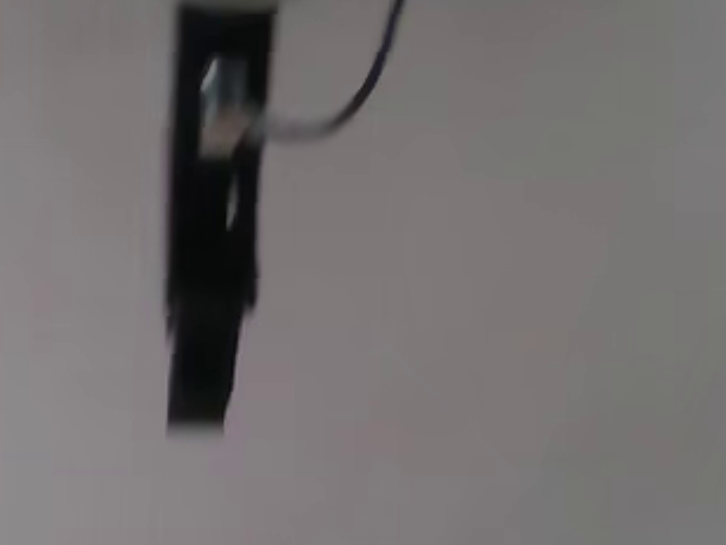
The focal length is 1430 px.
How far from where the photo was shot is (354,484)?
0.51 m

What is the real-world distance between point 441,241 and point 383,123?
0.198 ft

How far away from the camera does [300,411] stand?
1.729 feet

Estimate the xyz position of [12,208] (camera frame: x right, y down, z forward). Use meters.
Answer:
(-0.141, -0.026, 0.579)

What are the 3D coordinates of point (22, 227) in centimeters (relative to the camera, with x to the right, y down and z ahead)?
(-13.6, -1.8, 57.5)

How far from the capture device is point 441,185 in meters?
0.57

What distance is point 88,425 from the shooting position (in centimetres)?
53.1

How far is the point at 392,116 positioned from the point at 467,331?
10.2 centimetres

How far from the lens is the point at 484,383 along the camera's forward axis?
52.7 cm

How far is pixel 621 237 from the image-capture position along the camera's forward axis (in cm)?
55.2

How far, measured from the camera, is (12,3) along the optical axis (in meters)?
0.63

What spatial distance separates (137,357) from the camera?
1.784 ft

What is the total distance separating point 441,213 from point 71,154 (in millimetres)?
155

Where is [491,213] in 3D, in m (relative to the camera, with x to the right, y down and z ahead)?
(0.050, -0.023, 0.561)

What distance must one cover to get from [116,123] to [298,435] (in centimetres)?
16.2

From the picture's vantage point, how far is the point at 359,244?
558 mm

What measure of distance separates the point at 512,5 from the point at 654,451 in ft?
0.67

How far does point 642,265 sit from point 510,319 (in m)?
0.06
